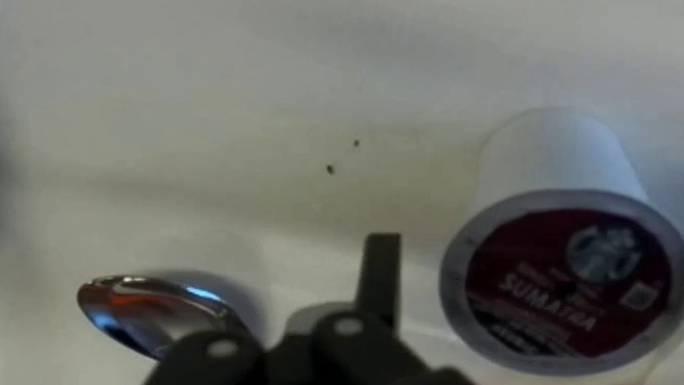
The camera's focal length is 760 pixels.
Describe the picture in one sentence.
A gripper reaches over a pale surface holding a shiny metal spoon, a coffee pod with a dark red lid, and two tiny dark specks.

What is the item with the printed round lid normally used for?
Brewing a cup of coffee

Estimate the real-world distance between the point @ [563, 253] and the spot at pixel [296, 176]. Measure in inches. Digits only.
3.2

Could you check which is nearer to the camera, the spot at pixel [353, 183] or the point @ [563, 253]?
point @ [563, 253]

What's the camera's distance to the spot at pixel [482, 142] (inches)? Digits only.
7.2

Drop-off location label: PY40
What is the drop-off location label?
PY40

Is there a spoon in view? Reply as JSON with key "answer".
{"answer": "yes"}

